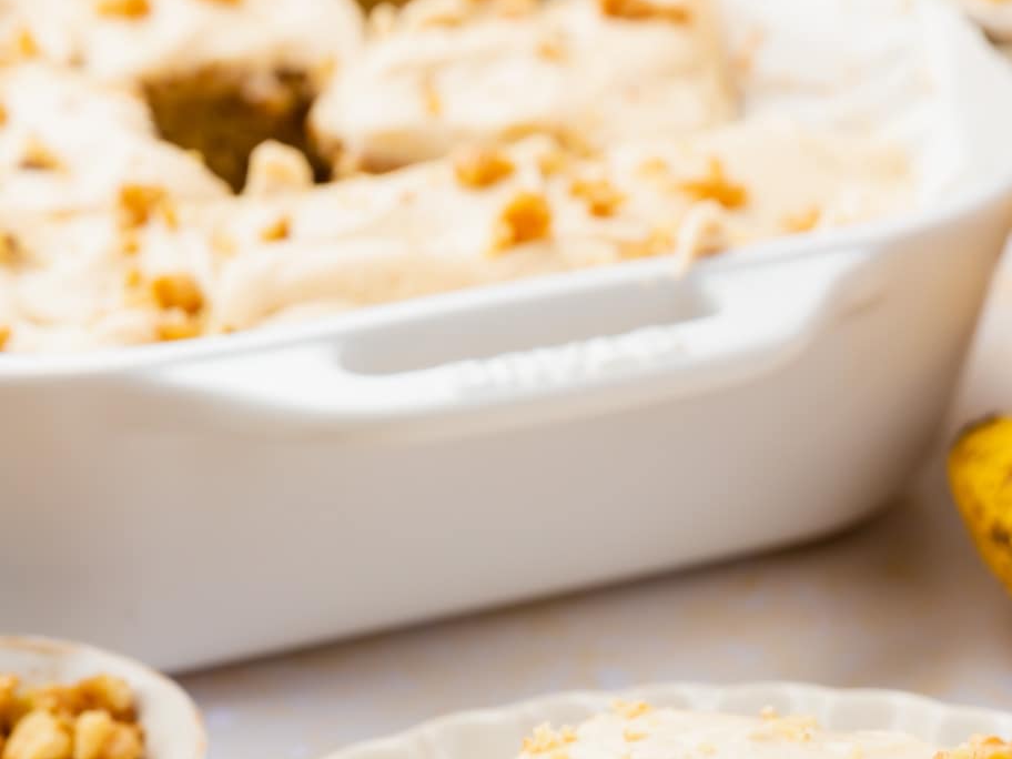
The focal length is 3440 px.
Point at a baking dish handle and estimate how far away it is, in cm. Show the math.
Location: (536, 373)
Endpoints: (170, 392), (864, 260)
Apparent size = √((864 - 170)² + (392 - 260)²) = 706 px
Physical size ≈ 10.4 cm
Distance = focal length · physical size / apparent size = 3440 · 10.4 / 706 = 50.7 cm
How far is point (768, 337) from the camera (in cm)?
51.2
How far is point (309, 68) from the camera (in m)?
0.655
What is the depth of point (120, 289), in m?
0.550
